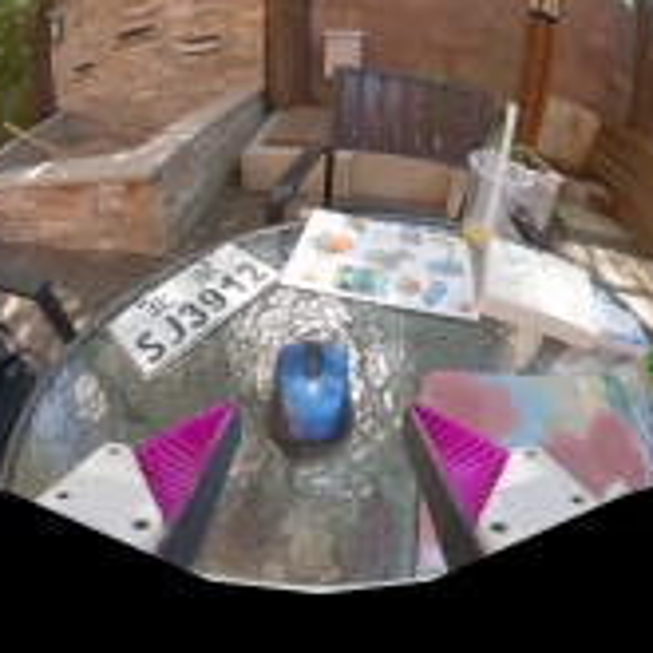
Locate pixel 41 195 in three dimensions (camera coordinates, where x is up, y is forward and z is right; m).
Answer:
(0.626, 1.255, -1.524)

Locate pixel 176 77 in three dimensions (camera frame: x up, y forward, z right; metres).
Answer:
(2.188, 2.283, -1.370)

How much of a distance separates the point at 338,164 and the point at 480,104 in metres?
1.213

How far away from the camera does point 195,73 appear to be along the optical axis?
2260 mm

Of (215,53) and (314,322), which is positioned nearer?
(314,322)

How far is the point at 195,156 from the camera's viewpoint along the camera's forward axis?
5.027ft

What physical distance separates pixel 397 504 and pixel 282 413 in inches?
4.14

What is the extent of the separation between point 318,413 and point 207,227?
1.654 metres

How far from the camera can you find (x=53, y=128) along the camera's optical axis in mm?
2314

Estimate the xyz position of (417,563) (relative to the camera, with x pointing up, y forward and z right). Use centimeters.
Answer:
(-16.4, 18.5, 6.1)

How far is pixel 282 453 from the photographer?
0.785 ft

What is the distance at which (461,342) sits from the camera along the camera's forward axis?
31.4 cm

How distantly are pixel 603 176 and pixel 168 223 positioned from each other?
3.589 meters

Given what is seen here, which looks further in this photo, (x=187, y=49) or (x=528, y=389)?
(x=187, y=49)

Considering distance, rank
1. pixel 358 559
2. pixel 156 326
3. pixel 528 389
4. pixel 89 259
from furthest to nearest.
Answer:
pixel 89 259 > pixel 156 326 > pixel 528 389 > pixel 358 559

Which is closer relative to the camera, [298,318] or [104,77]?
[298,318]

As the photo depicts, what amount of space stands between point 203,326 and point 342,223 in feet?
0.737

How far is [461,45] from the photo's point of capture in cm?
204.8

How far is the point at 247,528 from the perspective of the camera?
0.199 meters

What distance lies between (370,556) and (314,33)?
3250 millimetres

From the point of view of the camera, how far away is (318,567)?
0.602ft

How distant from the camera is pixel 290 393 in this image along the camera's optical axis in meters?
0.239

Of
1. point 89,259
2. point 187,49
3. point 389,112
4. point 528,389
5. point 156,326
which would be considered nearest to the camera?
point 528,389
